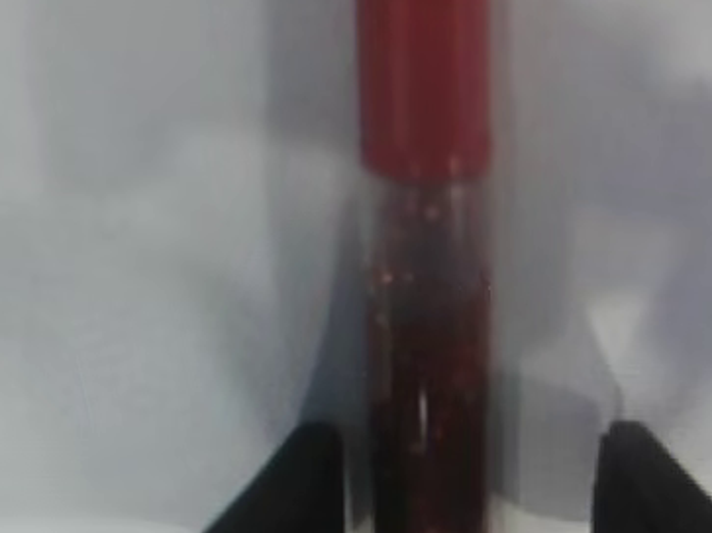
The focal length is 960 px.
Distance from the fingertips to the red glue stick at pixel (x=422, y=290): 30 mm.
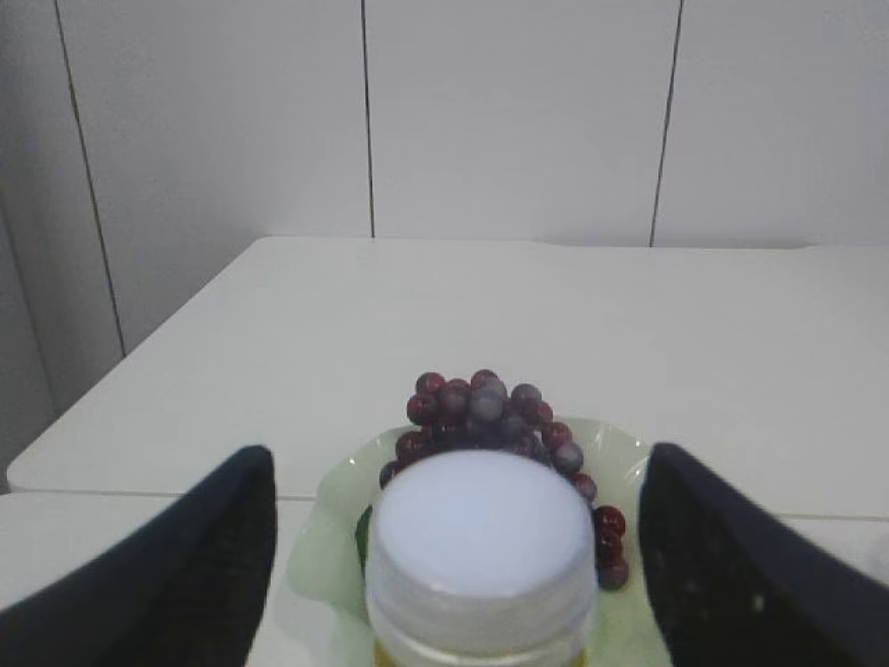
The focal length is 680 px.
Distance from the fingertips to the white cap at pixel (x=482, y=534): 9 mm.
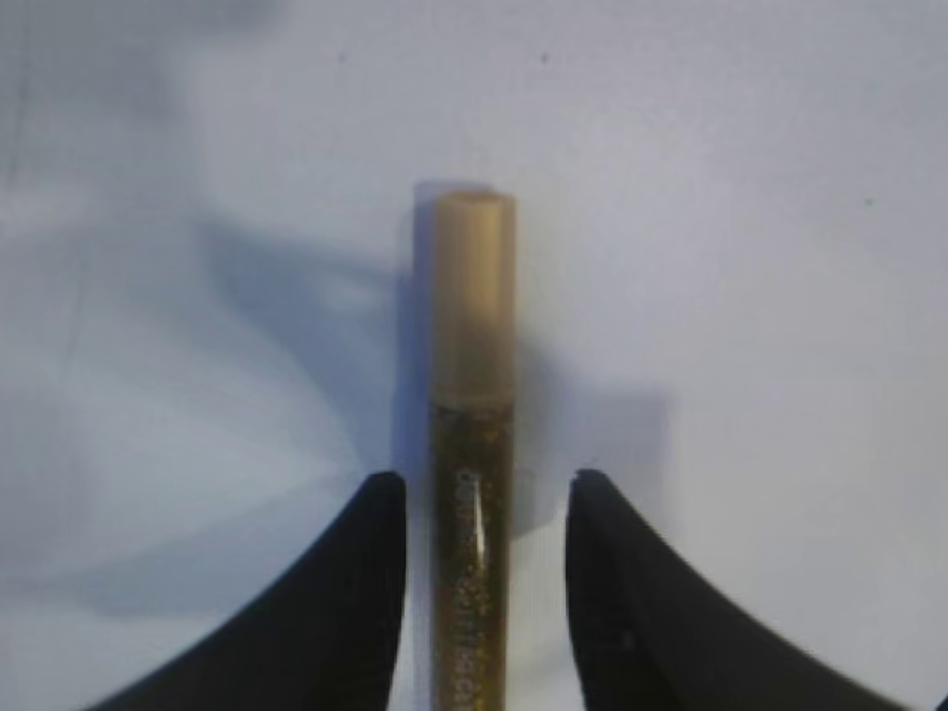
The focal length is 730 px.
Distance from the fingertips to the gold glitter glue tube at pixel (x=470, y=445): 18 mm.
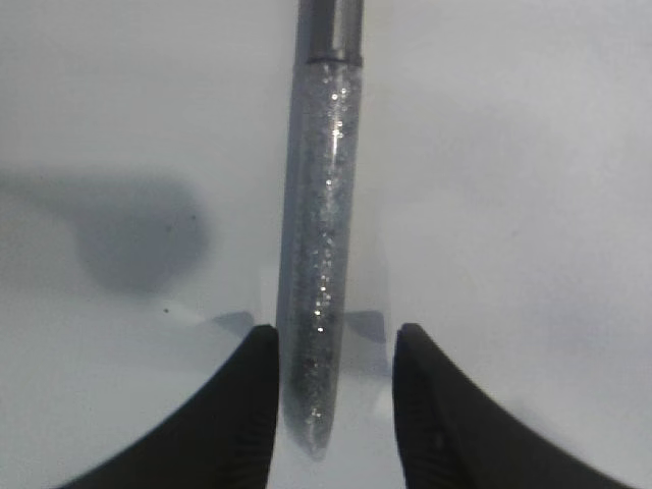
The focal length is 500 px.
Distance from the fingertips to the silver glitter glue pen at pixel (x=324, y=246): 28 mm.
